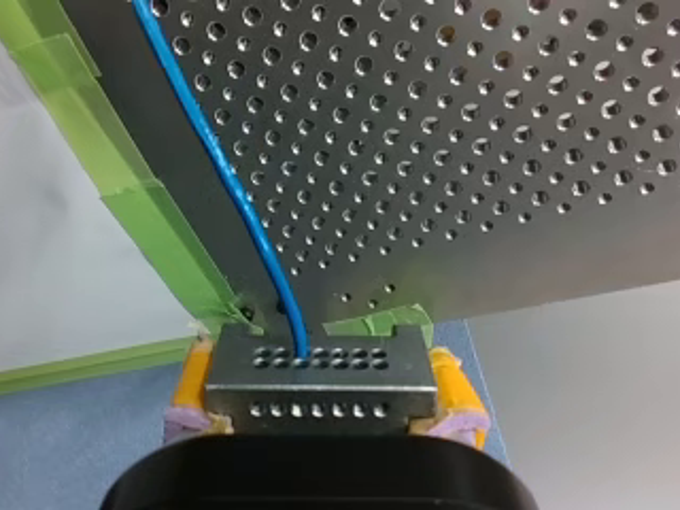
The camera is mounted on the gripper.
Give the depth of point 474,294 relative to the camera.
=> It's 39.6 cm away.
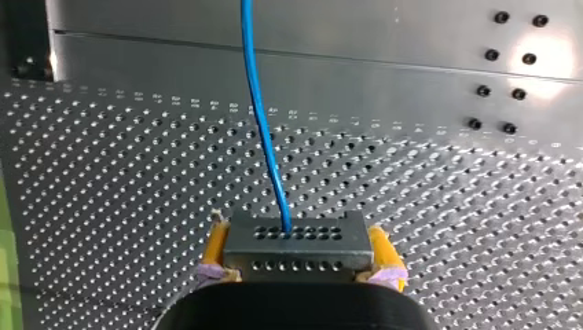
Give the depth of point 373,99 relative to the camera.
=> It's 38.3 cm away.
